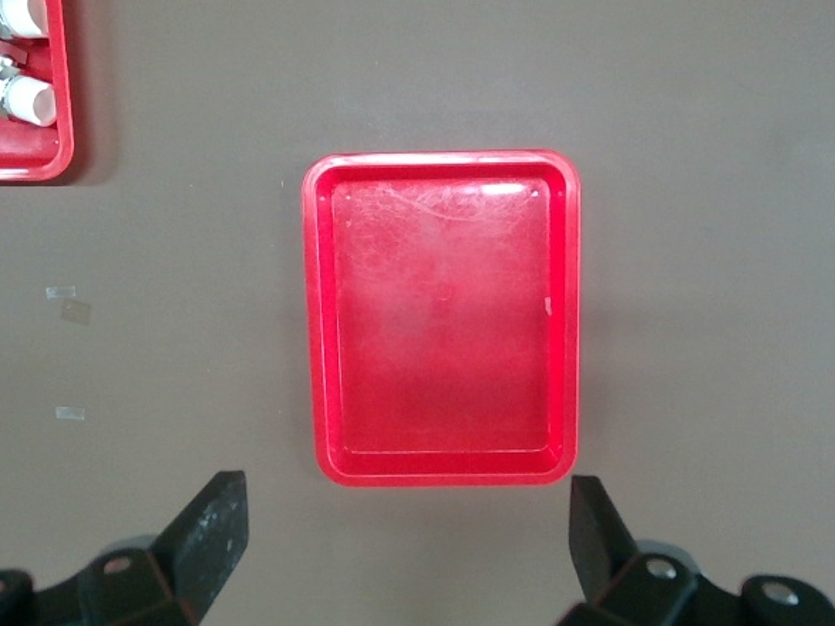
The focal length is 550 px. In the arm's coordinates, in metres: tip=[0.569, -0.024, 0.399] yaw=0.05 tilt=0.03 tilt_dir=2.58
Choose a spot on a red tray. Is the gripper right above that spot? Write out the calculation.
Red tray: at (444, 327)
Spot straight below the gripper: (447, 306)
Offset right in the picture ≈ -0.003 m
Offset up in the picture ≈ -0.022 m
Picture right, in the arm's axes = (cos(yaw), sin(yaw)) = (cos(0.05), sin(0.05)) = (0.999, 0.050)
Picture up, in the arm's axes = (-sin(yaw), cos(yaw)) = (-0.050, 0.999)
Move = offset right × picture right + offset up × picture up = -0.003 × (0.999, 0.050) + (-0.022) × (-0.050, 0.999) = (-0.002, -0.022) m
Target = tip + move = (0.569, -0.024) + (-0.002, -0.022) = (0.567, -0.046) m
Length of the move = √((-0.002)² + (-0.022)²) = 0.022 m
Lined up (within 0.02 m)? 0.022 ≥ 0.02, so no
